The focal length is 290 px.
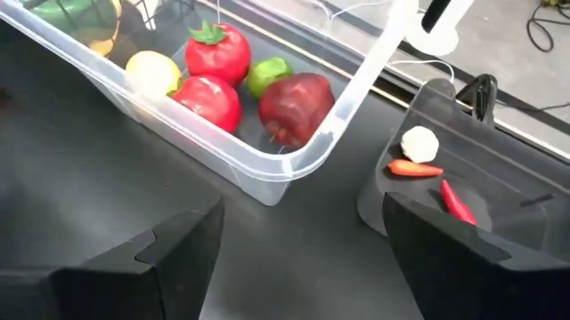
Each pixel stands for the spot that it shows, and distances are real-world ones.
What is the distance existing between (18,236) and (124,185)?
0.320 ft

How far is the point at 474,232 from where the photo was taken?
0.073 metres

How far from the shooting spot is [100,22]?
275 mm

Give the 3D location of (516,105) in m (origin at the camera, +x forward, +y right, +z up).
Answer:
(1.455, 1.175, 0.267)

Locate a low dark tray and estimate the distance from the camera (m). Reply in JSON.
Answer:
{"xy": [499, 152], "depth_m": 0.294}

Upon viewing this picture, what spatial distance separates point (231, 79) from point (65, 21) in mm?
148

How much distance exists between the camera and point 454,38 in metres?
1.562

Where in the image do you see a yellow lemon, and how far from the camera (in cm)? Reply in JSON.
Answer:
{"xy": [153, 72], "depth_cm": 27.9}

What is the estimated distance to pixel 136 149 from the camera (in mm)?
306

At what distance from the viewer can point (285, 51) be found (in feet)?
1.222

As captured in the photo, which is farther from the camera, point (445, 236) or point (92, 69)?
point (92, 69)

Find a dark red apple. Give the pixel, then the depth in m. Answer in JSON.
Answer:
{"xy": [297, 105], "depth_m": 0.264}

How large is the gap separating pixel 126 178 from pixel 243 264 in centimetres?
14.7

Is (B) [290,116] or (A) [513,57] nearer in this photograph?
(B) [290,116]

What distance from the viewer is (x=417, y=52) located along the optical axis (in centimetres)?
157.0

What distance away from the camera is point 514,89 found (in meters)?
1.503

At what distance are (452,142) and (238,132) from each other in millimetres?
237

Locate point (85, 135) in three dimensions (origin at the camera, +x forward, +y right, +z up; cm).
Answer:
(30.9, -21.3, 2.4)

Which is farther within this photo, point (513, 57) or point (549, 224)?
point (513, 57)

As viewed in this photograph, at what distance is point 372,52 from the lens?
0.182m
